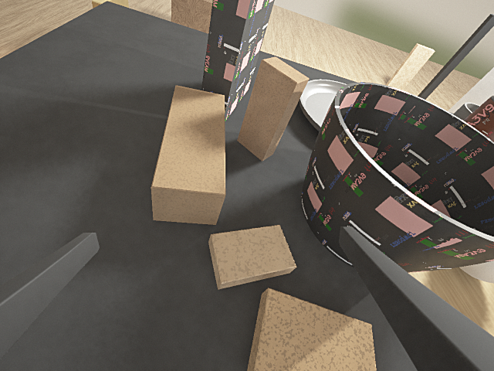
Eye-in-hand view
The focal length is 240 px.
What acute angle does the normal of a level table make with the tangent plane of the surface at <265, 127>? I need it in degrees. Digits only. 0
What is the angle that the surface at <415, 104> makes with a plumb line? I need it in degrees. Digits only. 4
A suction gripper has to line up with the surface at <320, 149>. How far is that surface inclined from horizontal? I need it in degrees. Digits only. 81
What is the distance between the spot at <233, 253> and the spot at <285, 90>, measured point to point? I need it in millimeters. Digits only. 161
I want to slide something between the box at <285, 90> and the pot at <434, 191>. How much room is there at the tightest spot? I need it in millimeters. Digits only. 33
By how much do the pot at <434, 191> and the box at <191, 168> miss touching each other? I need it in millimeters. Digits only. 81
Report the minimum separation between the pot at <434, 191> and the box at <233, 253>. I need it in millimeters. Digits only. 36
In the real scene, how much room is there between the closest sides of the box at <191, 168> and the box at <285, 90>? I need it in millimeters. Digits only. 26
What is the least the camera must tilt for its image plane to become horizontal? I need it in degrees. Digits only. 42
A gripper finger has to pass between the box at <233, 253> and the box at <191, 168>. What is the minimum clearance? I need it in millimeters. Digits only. 16
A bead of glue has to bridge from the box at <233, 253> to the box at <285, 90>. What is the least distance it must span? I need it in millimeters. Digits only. 99
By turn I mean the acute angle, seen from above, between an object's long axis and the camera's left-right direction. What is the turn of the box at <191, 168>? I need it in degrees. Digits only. 86
